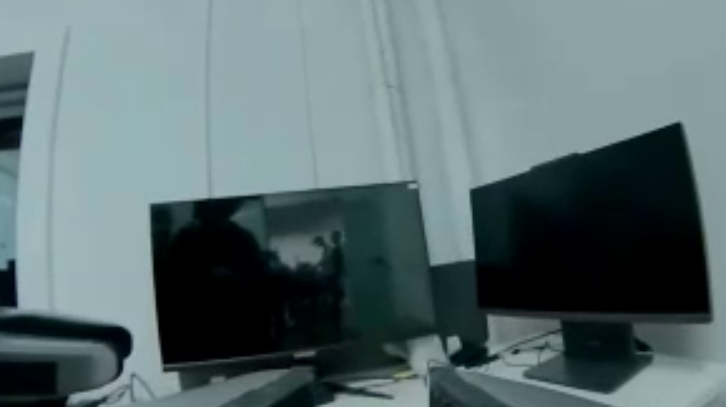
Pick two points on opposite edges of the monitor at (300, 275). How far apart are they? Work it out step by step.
True size: about 60.4 cm
Edges: (156, 288), (427, 265)
Size in pixels = sqrt((427 - 156)^2 + (288 - 265)^2) = 272 px
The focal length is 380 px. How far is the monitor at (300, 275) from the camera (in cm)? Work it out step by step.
Depth = focal length * true size / size in pixels = 380 * 60.4 / 272 = 84.4 cm
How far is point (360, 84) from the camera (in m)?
1.229
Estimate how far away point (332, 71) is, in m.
1.215
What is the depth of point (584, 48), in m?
0.902
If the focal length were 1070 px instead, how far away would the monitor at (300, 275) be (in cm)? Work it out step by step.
Depth = focal length * true size / size in pixels = 1070 * 60.4 / 272 = 237.6 cm
